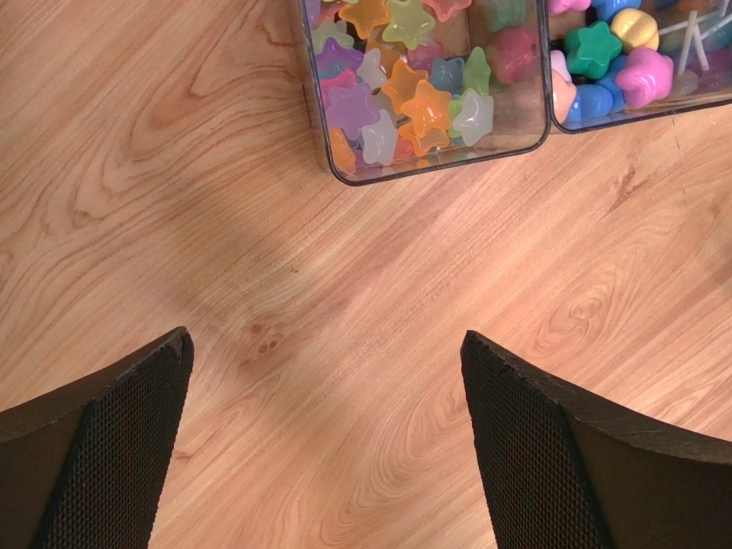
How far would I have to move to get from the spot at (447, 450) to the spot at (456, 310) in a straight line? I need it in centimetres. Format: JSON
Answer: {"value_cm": 8.0}
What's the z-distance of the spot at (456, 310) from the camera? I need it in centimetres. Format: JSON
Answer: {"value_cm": 25.4}
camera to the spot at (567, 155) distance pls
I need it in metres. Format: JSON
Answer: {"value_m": 0.246}
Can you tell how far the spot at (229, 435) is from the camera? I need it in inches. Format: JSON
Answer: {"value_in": 9.7}
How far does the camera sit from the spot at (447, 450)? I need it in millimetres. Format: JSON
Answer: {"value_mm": 274}
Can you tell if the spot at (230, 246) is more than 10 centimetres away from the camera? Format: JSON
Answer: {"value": true}
